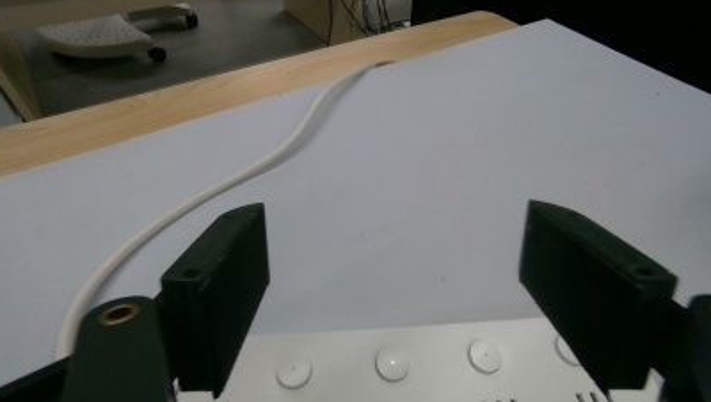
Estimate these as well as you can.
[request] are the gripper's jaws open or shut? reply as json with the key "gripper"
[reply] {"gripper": "open"}
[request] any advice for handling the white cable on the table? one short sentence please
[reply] move it gently and avoid yanking or pinching it.
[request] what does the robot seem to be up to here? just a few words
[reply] reaching toward a white power strip
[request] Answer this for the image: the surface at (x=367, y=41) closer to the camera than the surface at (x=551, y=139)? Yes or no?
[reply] no
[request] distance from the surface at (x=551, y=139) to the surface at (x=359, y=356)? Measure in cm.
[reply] 26.6 cm
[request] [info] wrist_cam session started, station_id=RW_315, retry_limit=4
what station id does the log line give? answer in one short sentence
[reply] the station id is RW_315.
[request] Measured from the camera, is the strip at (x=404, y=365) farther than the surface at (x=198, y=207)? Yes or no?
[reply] no
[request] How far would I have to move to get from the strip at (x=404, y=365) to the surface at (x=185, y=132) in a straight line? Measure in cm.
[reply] 24.8 cm
